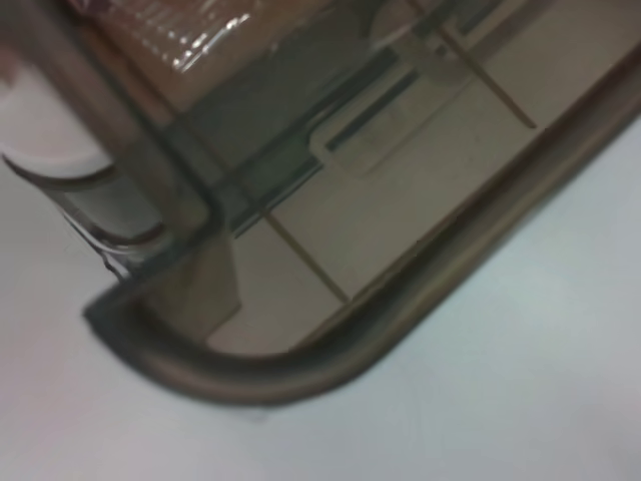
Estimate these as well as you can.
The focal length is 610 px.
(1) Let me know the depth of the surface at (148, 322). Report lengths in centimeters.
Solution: around 5.8 centimeters
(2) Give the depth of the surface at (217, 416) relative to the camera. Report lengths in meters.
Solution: around 0.300 meters
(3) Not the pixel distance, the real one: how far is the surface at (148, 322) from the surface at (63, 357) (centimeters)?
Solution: around 26.9 centimeters
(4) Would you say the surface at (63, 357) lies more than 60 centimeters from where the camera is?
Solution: nope
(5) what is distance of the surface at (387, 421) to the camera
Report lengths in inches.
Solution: around 12.0 inches
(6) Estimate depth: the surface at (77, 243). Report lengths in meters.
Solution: around 0.307 meters
